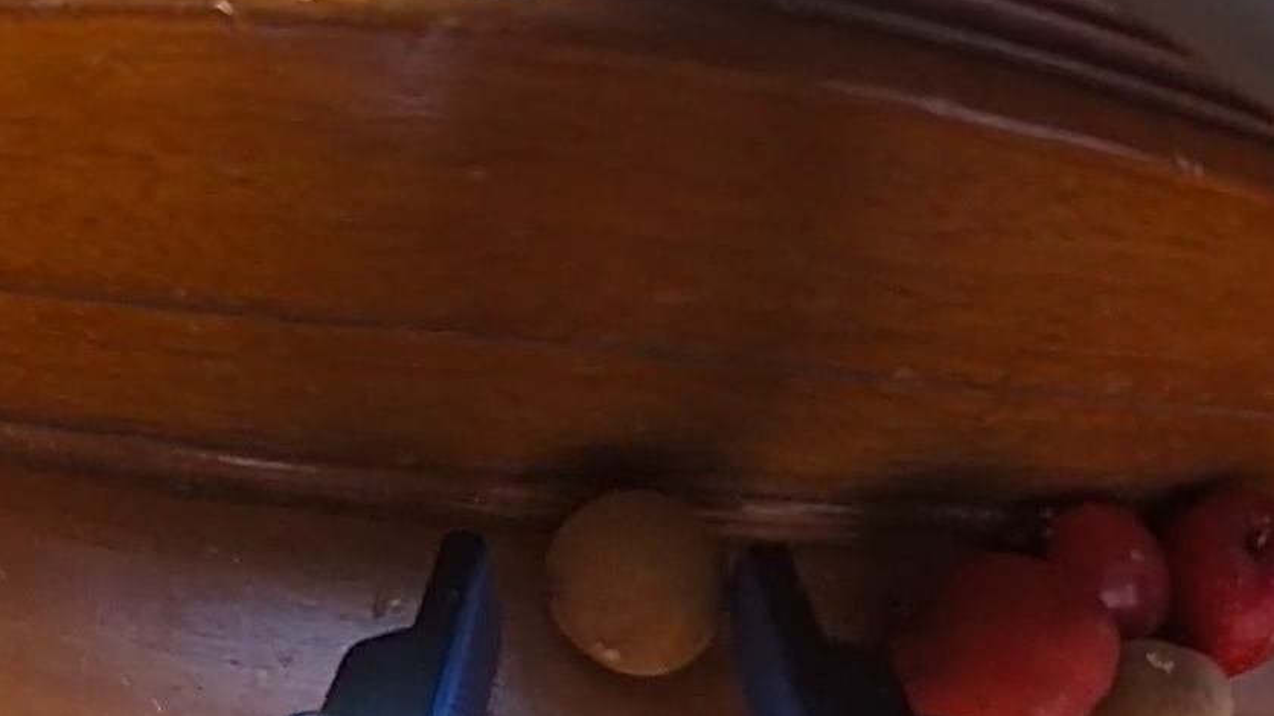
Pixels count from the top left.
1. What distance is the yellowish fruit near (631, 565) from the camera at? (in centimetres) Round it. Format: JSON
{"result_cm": 11}
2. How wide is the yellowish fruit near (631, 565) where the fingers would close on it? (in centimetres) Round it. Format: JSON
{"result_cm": 2}
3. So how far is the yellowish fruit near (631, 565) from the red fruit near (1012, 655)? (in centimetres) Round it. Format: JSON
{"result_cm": 5}
